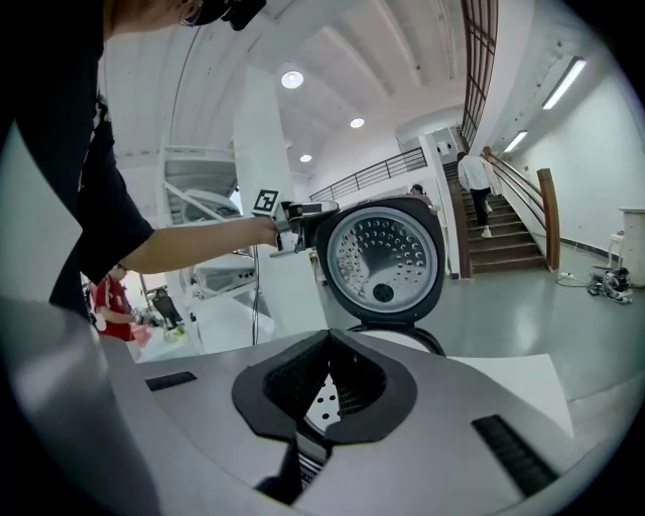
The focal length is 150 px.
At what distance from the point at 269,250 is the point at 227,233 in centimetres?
44.7

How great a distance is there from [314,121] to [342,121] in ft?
4.11

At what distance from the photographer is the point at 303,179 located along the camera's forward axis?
741.1 cm

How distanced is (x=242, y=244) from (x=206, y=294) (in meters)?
0.65

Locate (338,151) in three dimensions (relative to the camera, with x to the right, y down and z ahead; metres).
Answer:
(0.346, -4.977, 6.384)

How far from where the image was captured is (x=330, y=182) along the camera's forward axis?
7029mm

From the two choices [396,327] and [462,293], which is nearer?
[396,327]

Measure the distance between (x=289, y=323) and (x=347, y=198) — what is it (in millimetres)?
6794

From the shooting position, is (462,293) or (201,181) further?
(462,293)

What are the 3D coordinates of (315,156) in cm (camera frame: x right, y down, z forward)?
(-75.8, -509.8, 693.9)

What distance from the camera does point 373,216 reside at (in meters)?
0.28

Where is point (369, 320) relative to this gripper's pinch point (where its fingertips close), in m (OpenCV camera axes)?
(0.101, 0.104, 0.241)

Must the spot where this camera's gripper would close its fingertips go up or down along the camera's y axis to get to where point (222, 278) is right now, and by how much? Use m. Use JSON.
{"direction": "down", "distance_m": 0.075}

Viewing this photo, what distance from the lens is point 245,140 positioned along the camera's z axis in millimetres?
670

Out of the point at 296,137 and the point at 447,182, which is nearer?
the point at 447,182

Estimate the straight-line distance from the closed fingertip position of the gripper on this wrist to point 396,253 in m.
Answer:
0.24

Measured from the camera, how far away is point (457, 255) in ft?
5.72

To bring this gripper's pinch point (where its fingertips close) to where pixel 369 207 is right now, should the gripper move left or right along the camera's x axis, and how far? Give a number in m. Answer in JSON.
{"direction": "right", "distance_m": 0.078}

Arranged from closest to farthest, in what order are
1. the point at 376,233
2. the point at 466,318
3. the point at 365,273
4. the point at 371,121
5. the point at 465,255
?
the point at 376,233
the point at 365,273
the point at 466,318
the point at 465,255
the point at 371,121

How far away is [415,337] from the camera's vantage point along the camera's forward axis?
25.6 centimetres

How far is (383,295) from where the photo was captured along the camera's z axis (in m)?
0.33

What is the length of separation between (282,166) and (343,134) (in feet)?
24.38

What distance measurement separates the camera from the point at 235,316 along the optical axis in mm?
1398

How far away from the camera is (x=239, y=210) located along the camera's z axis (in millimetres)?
952

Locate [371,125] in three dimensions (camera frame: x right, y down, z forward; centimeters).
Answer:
(175.5, -568.2, 527.3)

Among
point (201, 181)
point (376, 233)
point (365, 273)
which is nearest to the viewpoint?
point (376, 233)

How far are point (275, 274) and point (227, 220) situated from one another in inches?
17.29
